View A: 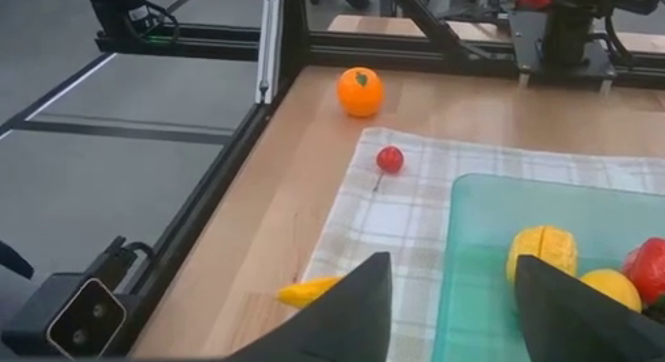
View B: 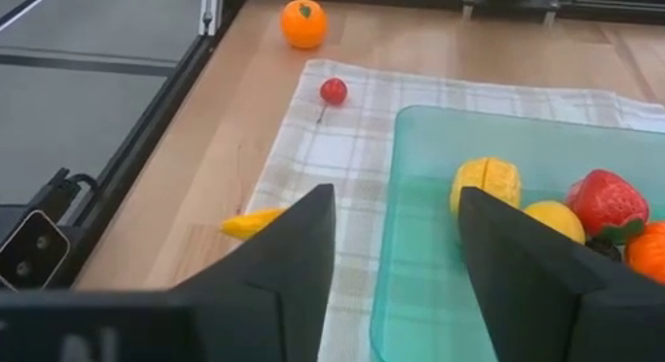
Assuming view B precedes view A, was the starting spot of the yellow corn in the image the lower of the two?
no
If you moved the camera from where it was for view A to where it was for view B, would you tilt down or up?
down
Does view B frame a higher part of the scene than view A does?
no
